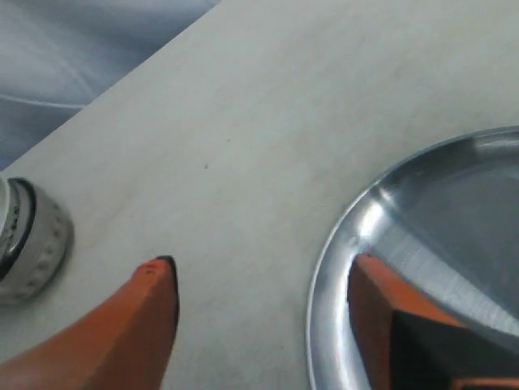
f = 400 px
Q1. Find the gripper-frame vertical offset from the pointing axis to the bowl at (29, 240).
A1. down 4.3 in

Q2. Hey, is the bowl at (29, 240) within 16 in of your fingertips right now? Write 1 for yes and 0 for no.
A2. 1

